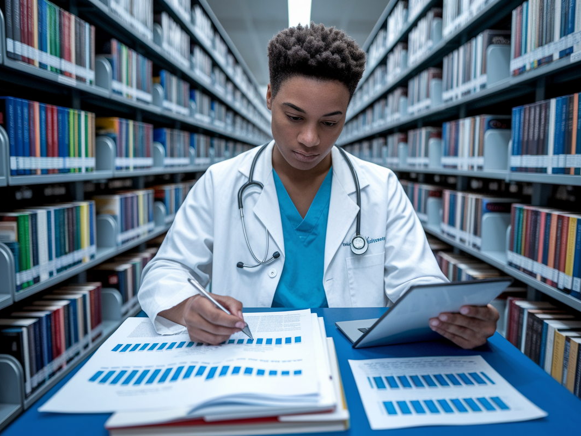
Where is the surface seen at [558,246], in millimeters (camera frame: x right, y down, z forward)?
(957, 102, 1376)

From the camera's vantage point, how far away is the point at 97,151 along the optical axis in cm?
215

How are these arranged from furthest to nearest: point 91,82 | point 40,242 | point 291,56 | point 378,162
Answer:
point 378,162 → point 91,82 → point 40,242 → point 291,56

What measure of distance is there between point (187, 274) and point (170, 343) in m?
0.27

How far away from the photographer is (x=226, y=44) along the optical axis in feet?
16.7

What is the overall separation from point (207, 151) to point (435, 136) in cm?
252

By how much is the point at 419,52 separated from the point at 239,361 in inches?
118

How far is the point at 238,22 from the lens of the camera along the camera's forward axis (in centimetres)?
637

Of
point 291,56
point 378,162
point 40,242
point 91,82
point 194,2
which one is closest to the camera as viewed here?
point 291,56

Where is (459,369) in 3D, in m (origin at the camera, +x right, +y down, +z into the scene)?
(0.29, 0.25, 0.65)

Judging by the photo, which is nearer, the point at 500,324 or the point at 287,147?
the point at 287,147

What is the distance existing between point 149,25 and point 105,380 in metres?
2.57

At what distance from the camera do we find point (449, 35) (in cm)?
235

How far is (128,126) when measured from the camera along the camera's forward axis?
2379mm

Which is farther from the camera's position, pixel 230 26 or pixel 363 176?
pixel 230 26

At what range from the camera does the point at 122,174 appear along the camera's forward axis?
2249 millimetres

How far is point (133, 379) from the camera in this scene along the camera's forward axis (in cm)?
58

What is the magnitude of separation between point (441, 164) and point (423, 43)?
0.96 metres

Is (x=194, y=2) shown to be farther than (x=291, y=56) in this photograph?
Yes

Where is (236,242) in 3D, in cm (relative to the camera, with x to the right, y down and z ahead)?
(-17, 7, 122)

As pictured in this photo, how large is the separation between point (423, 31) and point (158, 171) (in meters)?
2.19

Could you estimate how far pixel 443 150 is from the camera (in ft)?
8.50

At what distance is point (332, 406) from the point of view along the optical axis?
0.49m
